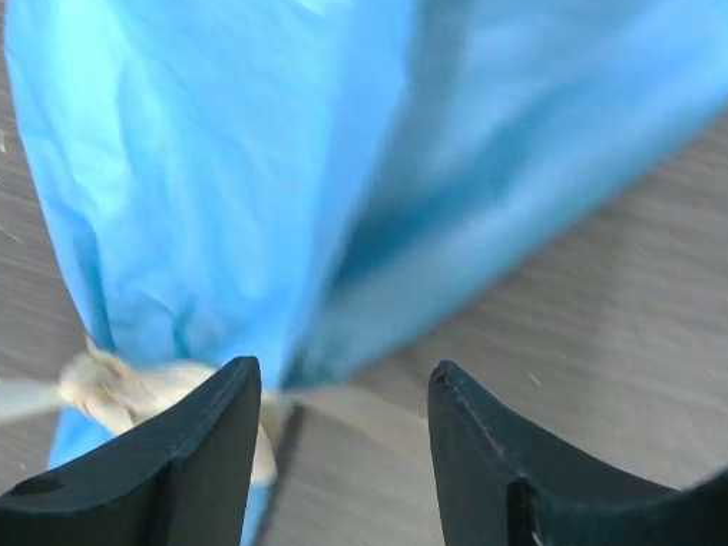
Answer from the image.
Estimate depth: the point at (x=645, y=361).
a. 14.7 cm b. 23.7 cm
b
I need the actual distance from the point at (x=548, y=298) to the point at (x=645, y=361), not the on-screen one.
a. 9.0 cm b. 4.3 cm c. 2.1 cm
b
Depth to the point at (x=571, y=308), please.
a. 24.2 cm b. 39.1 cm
a
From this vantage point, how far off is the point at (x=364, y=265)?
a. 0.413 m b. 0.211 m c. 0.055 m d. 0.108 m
b
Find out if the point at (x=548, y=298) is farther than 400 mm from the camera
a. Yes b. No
b
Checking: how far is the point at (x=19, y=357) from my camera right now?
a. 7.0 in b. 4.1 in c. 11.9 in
c
